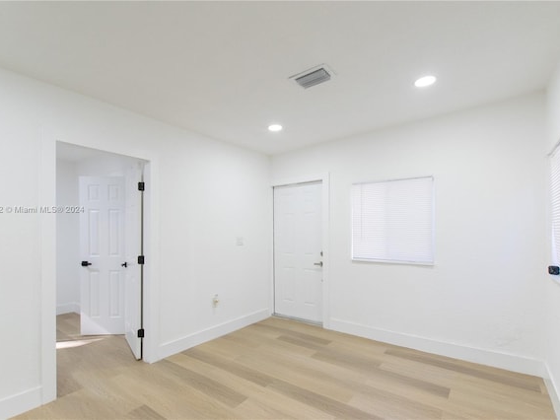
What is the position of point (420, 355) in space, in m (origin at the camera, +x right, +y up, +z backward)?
(1.54, -1.60, -3.24)

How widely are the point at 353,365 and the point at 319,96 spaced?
272 centimetres

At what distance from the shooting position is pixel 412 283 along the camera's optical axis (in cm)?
346

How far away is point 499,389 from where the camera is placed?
2.54 metres

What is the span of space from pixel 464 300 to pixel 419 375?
3.06ft

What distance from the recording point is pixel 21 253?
2255 mm

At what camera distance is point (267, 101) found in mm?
2832

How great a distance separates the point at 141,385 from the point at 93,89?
2692mm

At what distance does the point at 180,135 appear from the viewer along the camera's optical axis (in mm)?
3518

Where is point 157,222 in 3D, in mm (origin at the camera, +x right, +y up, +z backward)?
(-1368, -136, -3208)

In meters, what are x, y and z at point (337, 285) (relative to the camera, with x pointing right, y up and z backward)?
(0.80, -1.05, -4.07)

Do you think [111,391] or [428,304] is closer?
[111,391]

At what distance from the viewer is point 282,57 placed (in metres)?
2.11

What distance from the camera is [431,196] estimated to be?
3.39 metres

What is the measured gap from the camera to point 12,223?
2.21 meters

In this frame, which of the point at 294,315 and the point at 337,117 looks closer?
the point at 337,117

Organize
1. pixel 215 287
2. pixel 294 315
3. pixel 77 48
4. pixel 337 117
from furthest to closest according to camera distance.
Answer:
1. pixel 294 315
2. pixel 215 287
3. pixel 337 117
4. pixel 77 48

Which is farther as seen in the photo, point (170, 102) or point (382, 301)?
point (382, 301)

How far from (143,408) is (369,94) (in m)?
3.31

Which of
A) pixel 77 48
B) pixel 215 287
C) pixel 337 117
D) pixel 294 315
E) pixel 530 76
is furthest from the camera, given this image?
pixel 294 315

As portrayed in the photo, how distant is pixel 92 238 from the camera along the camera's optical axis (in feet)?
13.4

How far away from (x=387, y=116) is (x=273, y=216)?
2.38 meters

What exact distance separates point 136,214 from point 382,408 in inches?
118
